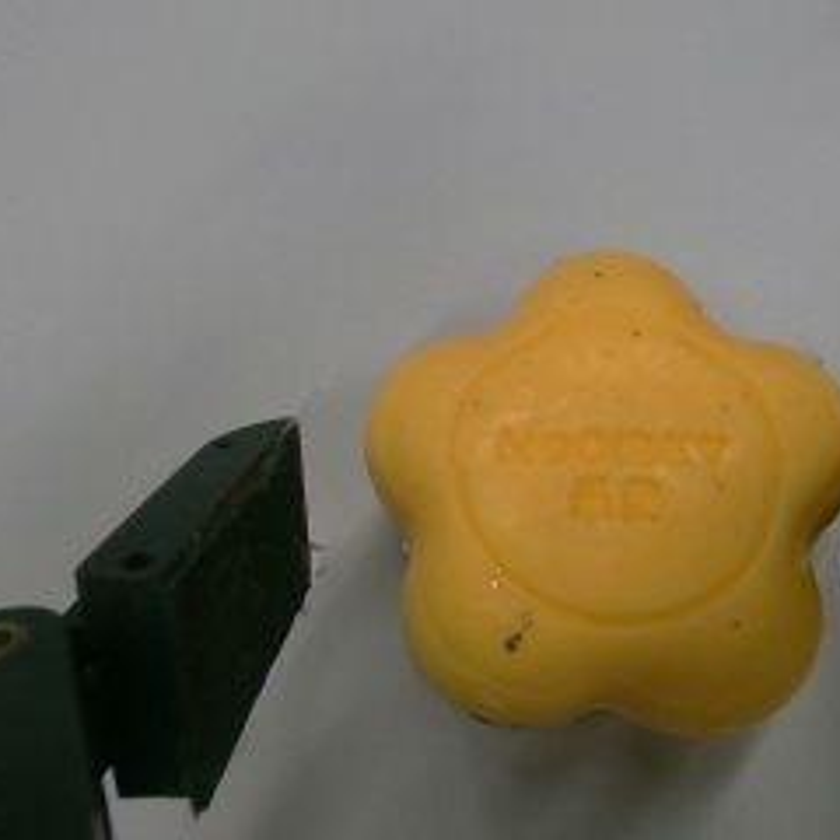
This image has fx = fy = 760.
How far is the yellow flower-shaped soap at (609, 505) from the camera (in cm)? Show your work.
True size ≈ 5.3 cm
Opposite edges: (601, 709), (620, 255)
Size in the image = √((620 − 601)² + (709 − 255)²) = 454 px
Distance = focal length × true size / size in the image = 760 × 5.3 / 454 = 8.9 cm
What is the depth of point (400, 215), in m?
0.145
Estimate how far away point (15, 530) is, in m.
0.126
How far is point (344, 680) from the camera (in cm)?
11.6
